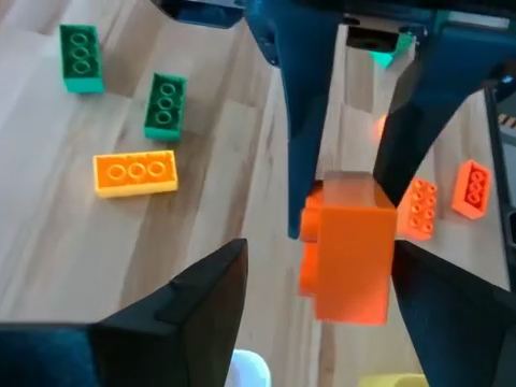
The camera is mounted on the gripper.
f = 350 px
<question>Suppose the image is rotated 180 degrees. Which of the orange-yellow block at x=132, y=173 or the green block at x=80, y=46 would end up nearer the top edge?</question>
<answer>the orange-yellow block</answer>
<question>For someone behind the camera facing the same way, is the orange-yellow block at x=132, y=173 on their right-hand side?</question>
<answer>no</answer>
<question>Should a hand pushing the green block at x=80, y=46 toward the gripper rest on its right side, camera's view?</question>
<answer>no</answer>
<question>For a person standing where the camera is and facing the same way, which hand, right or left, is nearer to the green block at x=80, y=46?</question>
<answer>left</answer>
